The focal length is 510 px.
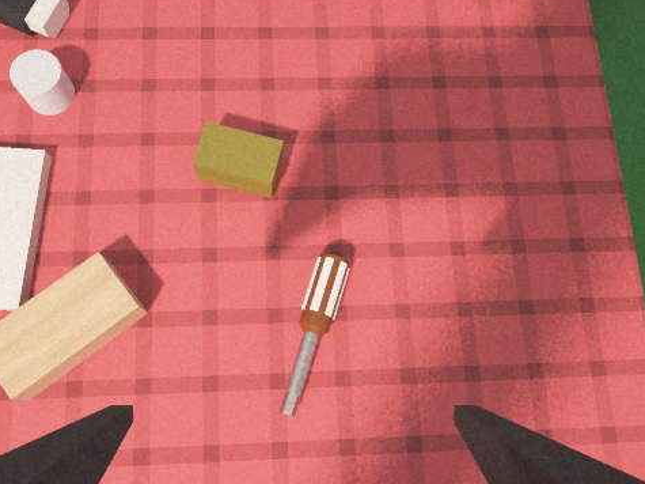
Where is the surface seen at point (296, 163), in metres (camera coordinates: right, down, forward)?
(-0.015, -0.042, 0.285)

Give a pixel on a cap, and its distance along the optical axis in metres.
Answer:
[42,82], 0.261 metres

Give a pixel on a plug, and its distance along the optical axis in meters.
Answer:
[18, 2], 0.277 meters

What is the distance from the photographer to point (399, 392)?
0.254 meters

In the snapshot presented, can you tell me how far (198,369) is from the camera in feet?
0.809

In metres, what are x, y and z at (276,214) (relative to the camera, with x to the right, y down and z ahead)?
(-0.025, -0.014, 0.275)

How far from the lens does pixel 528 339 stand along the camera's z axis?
27.0cm

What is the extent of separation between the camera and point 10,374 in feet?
0.716

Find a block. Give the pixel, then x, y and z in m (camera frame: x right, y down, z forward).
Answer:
[59,328], at (-0.121, 0.040, 0.226)

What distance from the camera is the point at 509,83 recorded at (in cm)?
31.4

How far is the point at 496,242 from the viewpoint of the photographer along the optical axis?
11.16 inches

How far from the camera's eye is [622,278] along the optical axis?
0.285 m

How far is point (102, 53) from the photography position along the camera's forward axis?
0.292m

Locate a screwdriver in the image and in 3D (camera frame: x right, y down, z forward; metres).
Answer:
[315, 320], at (-0.004, 0.038, 0.244)
